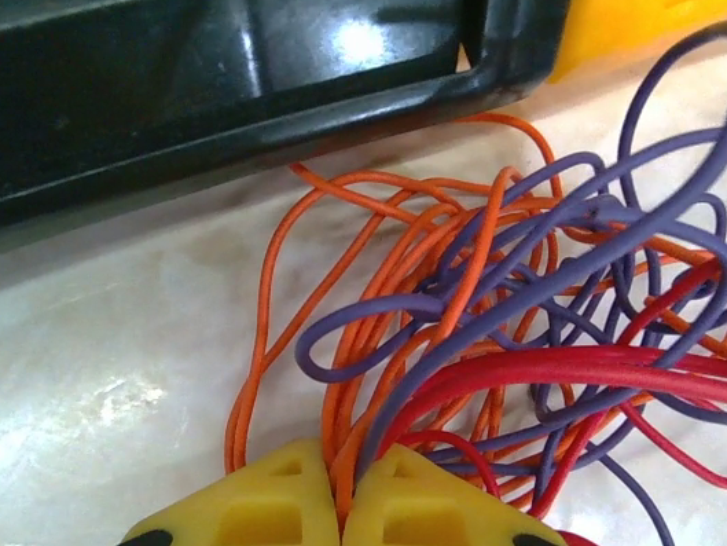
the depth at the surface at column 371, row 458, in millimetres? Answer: 78 mm
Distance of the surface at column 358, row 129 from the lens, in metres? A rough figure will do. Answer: 0.08 m
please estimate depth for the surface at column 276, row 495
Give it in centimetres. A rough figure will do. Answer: 7 cm
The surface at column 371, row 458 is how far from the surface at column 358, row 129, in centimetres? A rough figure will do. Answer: 5 cm
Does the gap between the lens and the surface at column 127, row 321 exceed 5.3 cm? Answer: Yes
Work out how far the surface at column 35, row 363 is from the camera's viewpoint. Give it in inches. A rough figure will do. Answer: 3 in
